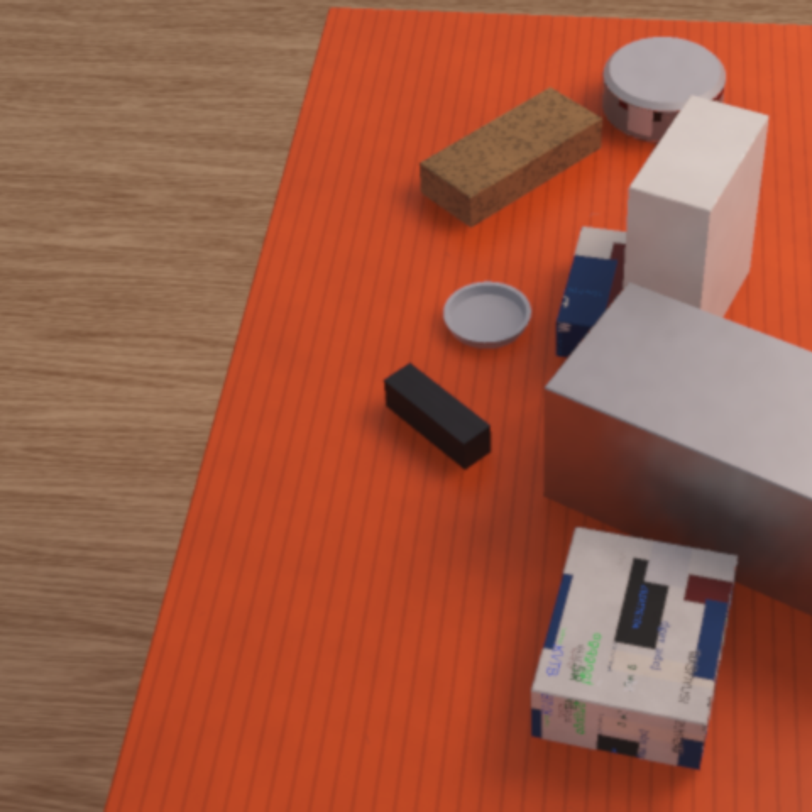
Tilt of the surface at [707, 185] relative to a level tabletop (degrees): 0 deg
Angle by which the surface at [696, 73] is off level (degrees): 0 deg
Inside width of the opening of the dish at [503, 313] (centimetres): 4.9 cm
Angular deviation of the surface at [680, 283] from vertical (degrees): 0 deg
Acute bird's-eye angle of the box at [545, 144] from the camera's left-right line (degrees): 41 deg
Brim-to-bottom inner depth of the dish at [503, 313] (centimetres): 0.6 cm
